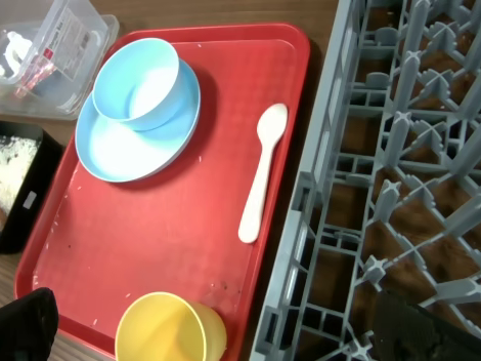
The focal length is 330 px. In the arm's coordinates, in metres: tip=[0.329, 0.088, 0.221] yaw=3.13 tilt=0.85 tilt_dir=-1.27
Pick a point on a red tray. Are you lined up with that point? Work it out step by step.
Red tray: at (134, 239)
Where the gripper would land if lowered vertically: (282, 309)
Gap right in the image ≈ -0.177 m
Gap up in the image ≈ 0.075 m
Image right, in the arm's axes = (cos(yaw), sin(yaw)) = (cos(3.13), sin(3.13)) = (-1.000, 0.012)
Image up, in the arm's axes = (-sin(yaw), cos(yaw)) = (-0.012, -1.000)
Move = gap right × image right + gap up × image up = -0.177 × (-1.000, 0.012) + 0.075 × (-0.012, -1.000) = (0.176, -0.077) m
Goal = tip + move = (0.329, 0.088) + (0.176, -0.077) = (0.505, 0.011) m
Length of the move = √(0.176² + (-0.077)²) = 0.192 m
Lined up (within 0.02 m)? 0.192 ≥ 0.02, so no
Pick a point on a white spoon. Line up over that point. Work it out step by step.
White spoon: at (271, 126)
Where the gripper would land if lowered vertically: (282, 309)
Gap right in the image ≈ -0.012 m
Gap up in the image ≈ 0.185 m
Image right, in the arm's axes = (cos(yaw), sin(yaw)) = (cos(3.13), sin(3.13)) = (-1.000, 0.012)
Image up, in the arm's axes = (-sin(yaw), cos(yaw)) = (-0.012, -1.000)
Move = gap right × image right + gap up × image up = -0.012 × (-1.000, 0.012) + 0.185 × (-0.012, -1.000) = (0.010, -0.185) m
Goal = tip + move = (0.329, 0.088) + (0.010, -0.185) = (0.339, -0.097) m
Length of the move = √(0.010² + (-0.185)²) = 0.185 m
Lined up before moving (within 0.02 m)? 0.185 ≥ 0.02, so no
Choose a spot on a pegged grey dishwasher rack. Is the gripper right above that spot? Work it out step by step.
Pegged grey dishwasher rack: at (460, 129)
Where the gripper would land if lowered vertically: (282, 309)
Gap right in the image ≈ 0.150 m
Gap up in the image ≈ 0.146 m
Image right, in the arm's axes = (cos(yaw), sin(yaw)) = (cos(3.13), sin(3.13)) = (-1.000, 0.012)
Image up, in the arm's axes = (-sin(yaw), cos(yaw)) = (-0.012, -1.000)
Move = gap right × image right + gap up × image up = 0.150 × (-1.000, 0.012) + 0.146 × (-0.012, -1.000) = (-0.152, -0.144) m
Goal = tip + move = (0.329, 0.088) + (-0.152, -0.144) = (0.177, -0.056) m
Length of the move = √((-0.152)² + (-0.144)²) = 0.209 m
Lined up (within 0.02 m)? 0.209 ≥ 0.02, so no
